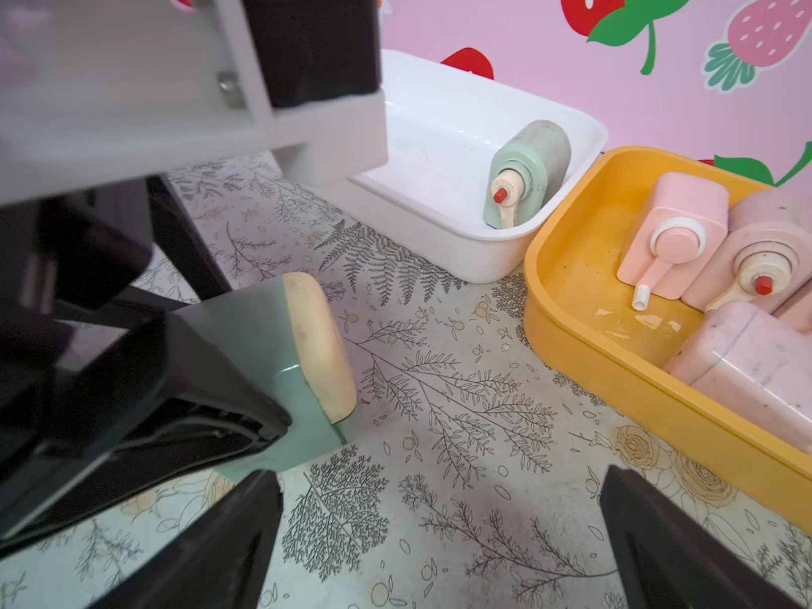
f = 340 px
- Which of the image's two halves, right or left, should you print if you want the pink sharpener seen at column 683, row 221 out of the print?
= left
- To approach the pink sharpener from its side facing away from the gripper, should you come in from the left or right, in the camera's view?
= right
